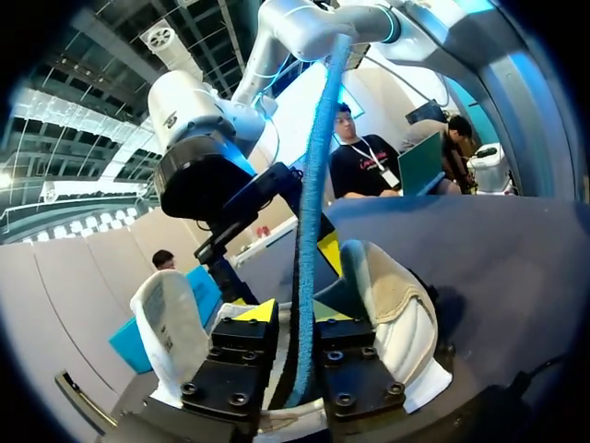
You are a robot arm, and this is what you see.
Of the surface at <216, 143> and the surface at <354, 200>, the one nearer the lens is the surface at <216, 143>.
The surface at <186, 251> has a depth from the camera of 243.6 cm.
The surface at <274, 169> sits 16.1 cm from the camera.
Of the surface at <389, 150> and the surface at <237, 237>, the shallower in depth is the surface at <389, 150>.
